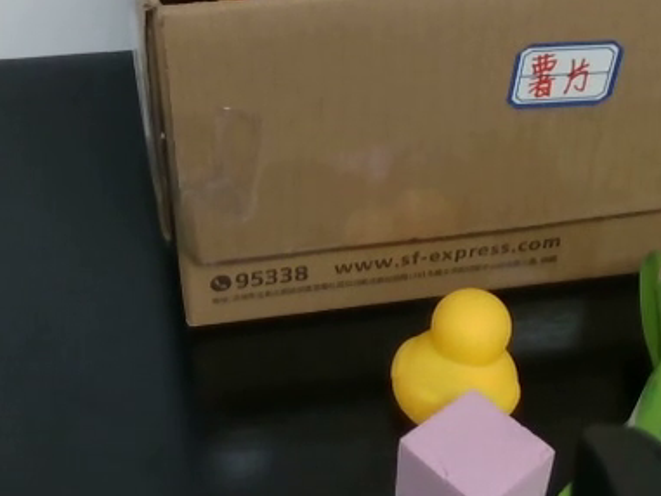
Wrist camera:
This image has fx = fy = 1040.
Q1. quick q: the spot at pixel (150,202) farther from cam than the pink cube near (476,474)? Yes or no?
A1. Yes.

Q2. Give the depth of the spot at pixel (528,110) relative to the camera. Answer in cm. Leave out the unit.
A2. 38.6

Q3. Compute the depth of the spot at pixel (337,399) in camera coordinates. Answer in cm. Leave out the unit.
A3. 41.6

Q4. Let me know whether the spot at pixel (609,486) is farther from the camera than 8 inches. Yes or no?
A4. No.

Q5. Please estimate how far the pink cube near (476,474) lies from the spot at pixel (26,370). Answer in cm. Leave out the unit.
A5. 18.7

